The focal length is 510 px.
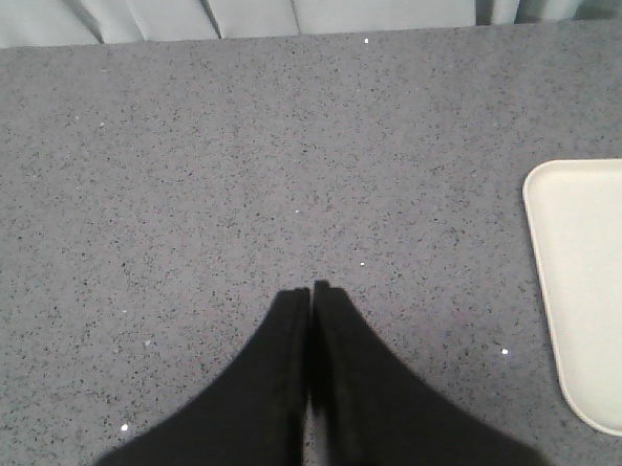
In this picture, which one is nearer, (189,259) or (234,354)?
(234,354)

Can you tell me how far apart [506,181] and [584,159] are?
66 millimetres

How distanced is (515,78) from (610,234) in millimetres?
183

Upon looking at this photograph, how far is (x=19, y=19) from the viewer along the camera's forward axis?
0.563 m

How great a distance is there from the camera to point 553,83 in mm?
502

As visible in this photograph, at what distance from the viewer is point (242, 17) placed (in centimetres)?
54.4

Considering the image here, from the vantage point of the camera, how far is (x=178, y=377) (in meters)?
0.406

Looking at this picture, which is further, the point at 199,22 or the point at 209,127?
the point at 199,22

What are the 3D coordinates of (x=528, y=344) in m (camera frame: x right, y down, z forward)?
(0.162, 0.083, 0.393)

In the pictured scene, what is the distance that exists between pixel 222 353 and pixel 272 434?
357 millimetres

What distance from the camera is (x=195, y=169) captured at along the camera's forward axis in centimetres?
49.6

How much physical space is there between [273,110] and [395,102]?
125 millimetres

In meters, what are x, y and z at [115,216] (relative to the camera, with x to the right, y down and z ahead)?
(-0.181, -0.016, 0.479)

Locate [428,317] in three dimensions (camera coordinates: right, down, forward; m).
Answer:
(0.092, 0.066, 0.409)

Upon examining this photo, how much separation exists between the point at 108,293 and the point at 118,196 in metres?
0.098

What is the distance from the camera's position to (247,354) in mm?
90

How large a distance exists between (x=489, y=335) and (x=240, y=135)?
29.3cm

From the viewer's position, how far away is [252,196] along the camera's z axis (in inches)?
18.74

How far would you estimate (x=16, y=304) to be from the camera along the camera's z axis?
44.8 centimetres

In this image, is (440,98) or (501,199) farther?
(440,98)

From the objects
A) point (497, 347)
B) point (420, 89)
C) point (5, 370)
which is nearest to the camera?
point (497, 347)

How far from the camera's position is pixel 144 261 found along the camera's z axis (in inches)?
17.90

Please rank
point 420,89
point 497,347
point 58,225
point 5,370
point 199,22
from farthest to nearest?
point 199,22 → point 420,89 → point 58,225 → point 5,370 → point 497,347
